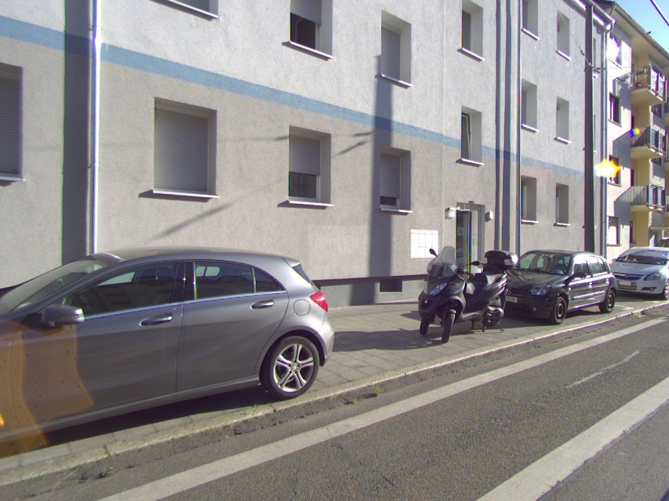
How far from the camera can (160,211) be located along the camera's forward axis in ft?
23.8

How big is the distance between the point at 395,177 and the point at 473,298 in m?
4.57

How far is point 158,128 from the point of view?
7554 millimetres

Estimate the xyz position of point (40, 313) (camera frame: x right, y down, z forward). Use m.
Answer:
(-2.10, 0.43, 3.25)

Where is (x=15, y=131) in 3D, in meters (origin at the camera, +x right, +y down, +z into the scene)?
(-4.49, -1.62, 6.38)

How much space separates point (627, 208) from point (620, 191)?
107cm

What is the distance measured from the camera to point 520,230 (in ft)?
44.8

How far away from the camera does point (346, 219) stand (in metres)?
9.58

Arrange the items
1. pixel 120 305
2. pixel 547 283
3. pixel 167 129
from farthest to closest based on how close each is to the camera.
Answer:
pixel 547 283, pixel 167 129, pixel 120 305

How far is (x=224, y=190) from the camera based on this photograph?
788cm

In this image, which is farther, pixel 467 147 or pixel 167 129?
pixel 467 147

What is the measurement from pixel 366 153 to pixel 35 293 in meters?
7.49

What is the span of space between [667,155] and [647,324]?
2094cm

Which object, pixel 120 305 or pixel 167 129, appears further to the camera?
pixel 167 129

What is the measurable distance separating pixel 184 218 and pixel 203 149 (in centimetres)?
136

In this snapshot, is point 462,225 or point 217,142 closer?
point 217,142

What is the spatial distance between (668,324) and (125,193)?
10.3 metres

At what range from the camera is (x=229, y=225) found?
796 cm

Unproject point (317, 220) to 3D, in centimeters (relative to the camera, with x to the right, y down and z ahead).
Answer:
(-36, -60, 914)

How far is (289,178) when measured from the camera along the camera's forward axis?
31.1 feet

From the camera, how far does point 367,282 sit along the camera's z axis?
400 inches

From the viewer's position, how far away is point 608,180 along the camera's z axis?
1835 centimetres

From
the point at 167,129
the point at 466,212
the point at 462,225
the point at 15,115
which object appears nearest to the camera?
the point at 15,115
